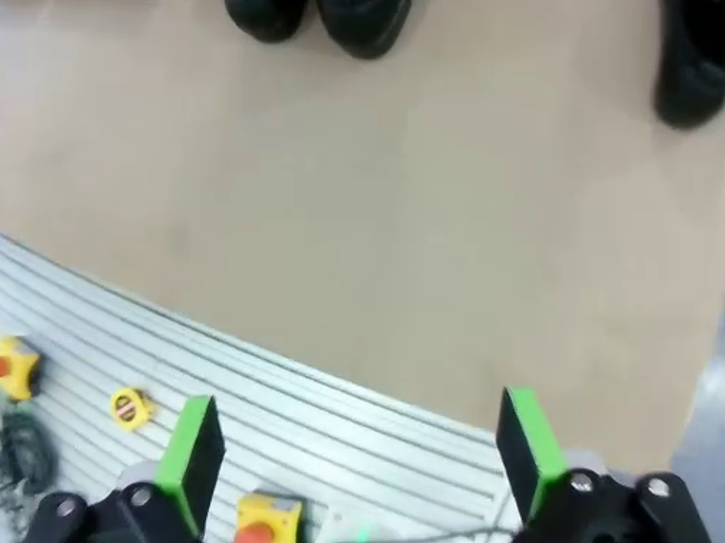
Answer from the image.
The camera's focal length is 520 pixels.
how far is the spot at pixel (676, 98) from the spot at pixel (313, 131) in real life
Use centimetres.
33.9
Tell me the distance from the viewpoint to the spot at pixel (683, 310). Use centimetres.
40.7
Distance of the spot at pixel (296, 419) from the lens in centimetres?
63.1
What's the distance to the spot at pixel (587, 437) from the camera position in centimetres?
42.3
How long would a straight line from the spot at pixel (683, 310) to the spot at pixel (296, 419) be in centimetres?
45.7
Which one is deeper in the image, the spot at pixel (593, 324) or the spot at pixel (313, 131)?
spot at pixel (313, 131)
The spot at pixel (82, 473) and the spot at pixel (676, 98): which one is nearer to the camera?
spot at pixel (676, 98)
